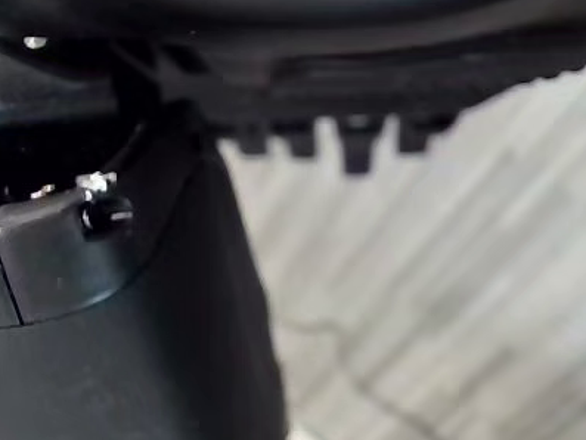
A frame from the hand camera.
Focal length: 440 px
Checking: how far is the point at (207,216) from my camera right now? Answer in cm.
7.2 cm
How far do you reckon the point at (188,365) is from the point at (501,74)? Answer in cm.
6.4 cm
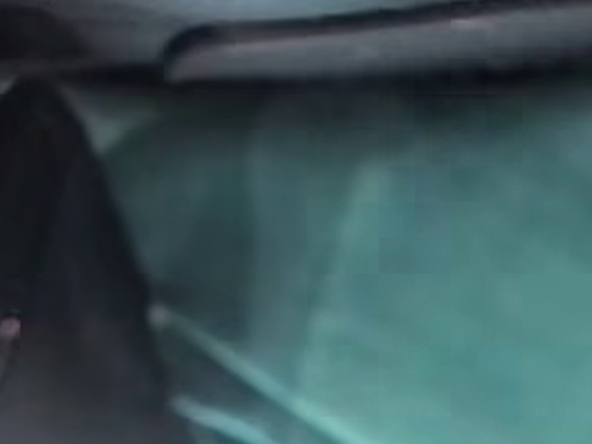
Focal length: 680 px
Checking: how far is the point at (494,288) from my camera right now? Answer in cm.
8.6 cm
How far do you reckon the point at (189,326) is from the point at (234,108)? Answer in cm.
2.8 cm
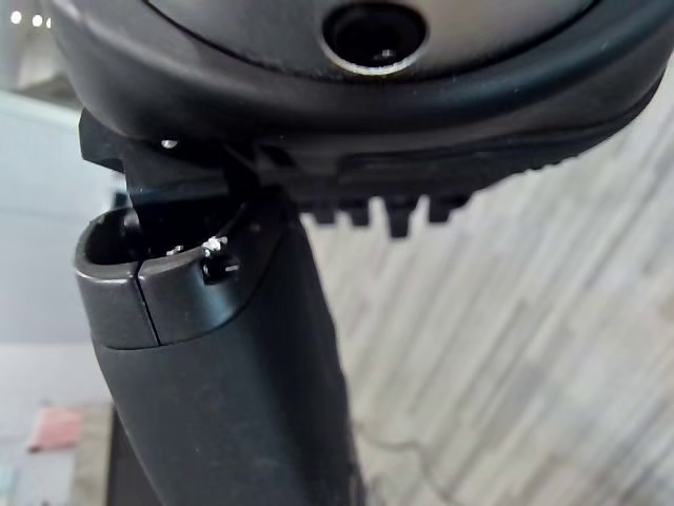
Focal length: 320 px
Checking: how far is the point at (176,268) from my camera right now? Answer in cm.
5.5 cm
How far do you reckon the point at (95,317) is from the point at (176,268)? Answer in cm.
2.2 cm
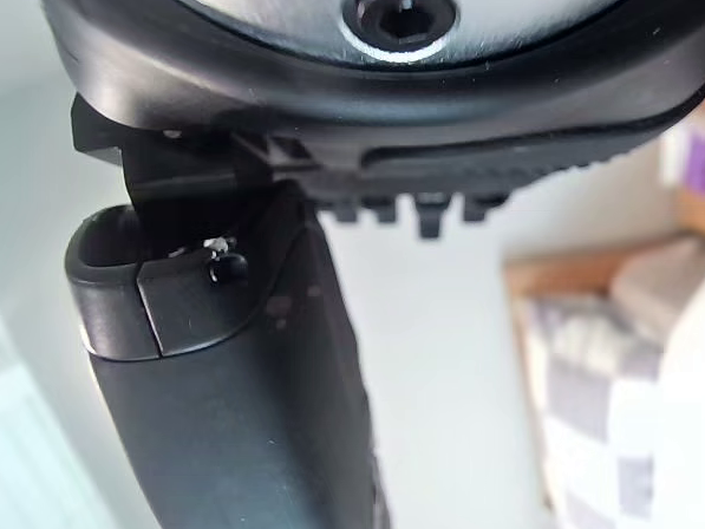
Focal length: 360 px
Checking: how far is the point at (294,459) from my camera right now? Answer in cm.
6.3 cm
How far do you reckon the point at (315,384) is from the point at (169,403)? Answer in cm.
2.3 cm
